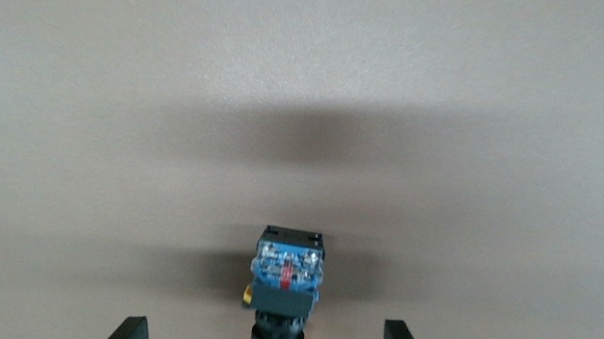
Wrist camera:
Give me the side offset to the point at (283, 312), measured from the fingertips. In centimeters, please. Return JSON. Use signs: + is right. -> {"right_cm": 0.5}
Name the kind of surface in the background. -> A plain, smooth greyish-beige surface
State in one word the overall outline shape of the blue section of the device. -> Rectangular
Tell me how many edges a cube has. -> Twelve edges
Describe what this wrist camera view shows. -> A small device with black ends and a blue section that looks like exposed electronics, marked with a bit of red, sits near the bottom centre on a plain greyish-beige surface. Two dark gripper tips poke in at the bottom edge, one on either side of it. Soft, blurry shadows spread across the otherwise empty surface.
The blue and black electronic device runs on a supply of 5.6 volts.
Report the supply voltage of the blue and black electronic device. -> The device runs on a supply of 5.6 volts.
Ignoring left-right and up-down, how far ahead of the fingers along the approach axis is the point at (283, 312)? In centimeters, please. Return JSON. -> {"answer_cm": 3.9}
